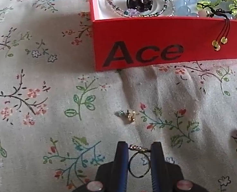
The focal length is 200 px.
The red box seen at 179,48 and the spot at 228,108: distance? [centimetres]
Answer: Approximately 6.9 centimetres
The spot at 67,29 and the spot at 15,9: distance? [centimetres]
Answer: Approximately 9.8 centimetres
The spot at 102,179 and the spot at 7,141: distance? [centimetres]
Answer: Approximately 9.9 centimetres
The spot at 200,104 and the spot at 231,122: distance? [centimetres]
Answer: Approximately 3.3 centimetres
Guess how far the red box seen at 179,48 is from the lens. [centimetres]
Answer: Approximately 16.2 centimetres
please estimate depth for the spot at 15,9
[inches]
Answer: Approximately 8.8 inches
